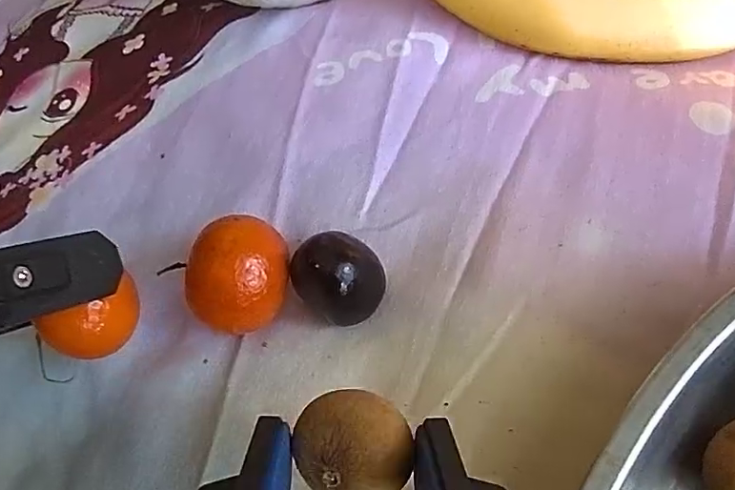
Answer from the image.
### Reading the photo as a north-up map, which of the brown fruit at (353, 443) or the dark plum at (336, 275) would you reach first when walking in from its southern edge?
the brown fruit

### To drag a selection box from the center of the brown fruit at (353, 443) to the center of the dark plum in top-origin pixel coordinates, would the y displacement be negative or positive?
negative

